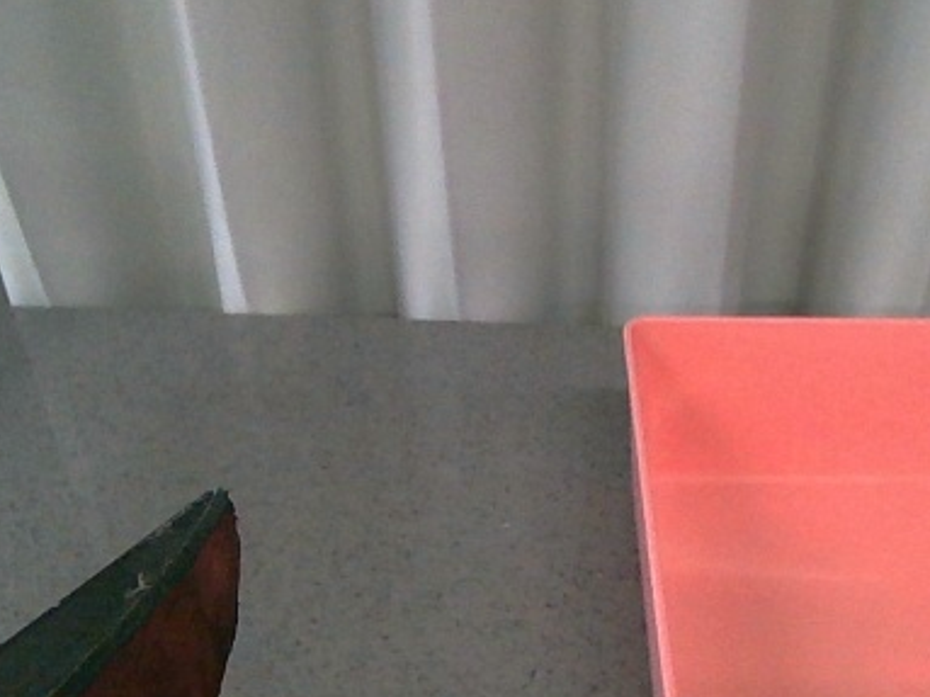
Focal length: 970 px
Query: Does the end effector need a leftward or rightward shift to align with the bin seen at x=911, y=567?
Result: Right, that's it.
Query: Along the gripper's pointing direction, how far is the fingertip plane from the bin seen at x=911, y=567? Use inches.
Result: 11.0 inches along the approach axis.
